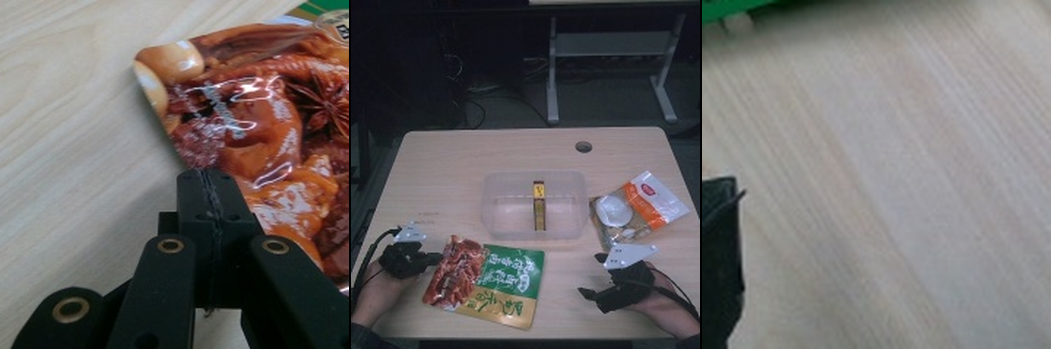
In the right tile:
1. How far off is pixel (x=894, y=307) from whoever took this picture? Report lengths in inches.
Somewhere near 5.6in.
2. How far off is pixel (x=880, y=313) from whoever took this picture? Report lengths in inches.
Somewhere near 5.5in.
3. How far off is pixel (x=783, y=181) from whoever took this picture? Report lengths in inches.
Somewhere near 6.3in.
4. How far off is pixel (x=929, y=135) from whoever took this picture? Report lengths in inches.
Somewhere near 6.5in.
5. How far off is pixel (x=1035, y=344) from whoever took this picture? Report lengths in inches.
Somewhere near 5.3in.
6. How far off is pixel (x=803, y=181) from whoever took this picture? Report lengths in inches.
Somewhere near 6.3in.
